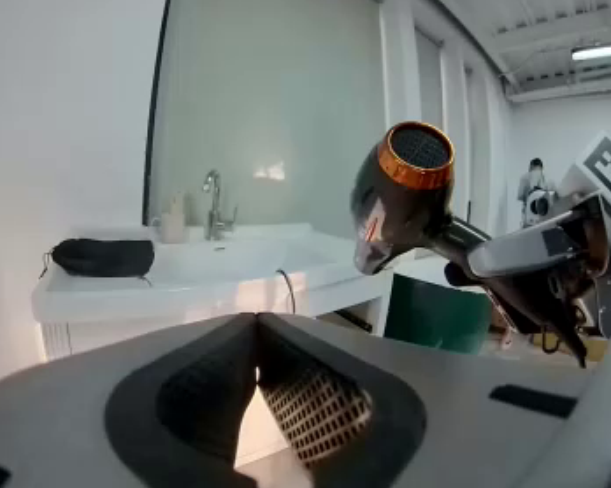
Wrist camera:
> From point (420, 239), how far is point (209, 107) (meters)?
1.091 m
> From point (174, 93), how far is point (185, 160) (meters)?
0.298 m
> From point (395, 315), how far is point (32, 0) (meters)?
2.020 m
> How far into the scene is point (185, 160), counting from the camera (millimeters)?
981 mm
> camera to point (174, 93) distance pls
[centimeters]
89.5 cm
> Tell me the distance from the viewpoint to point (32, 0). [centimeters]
35.5 cm
